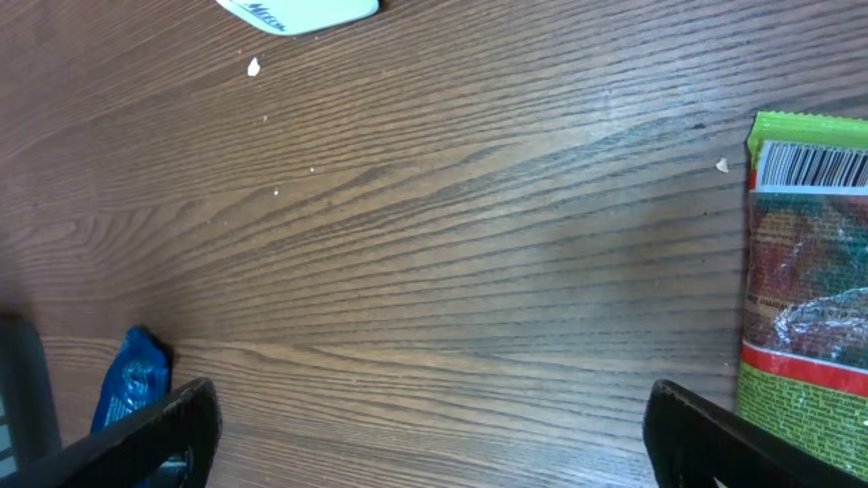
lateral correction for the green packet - Right
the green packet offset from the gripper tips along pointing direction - 7.0 cm
